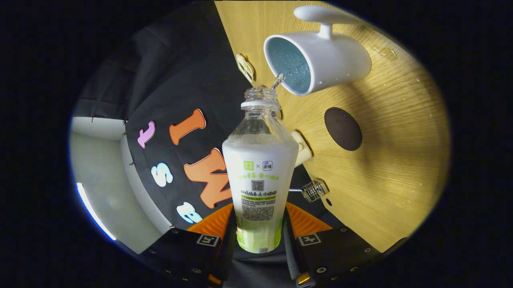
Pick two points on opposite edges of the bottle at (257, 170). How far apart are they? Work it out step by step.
Real size: about 5.0 cm
Edge pixels: (228, 175), (294, 164)
Size in pixels = sqrt((294 - 228)^2 + (175 - 164)^2) = 67 px
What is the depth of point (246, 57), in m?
0.478
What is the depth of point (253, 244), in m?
0.108
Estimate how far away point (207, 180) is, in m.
0.719
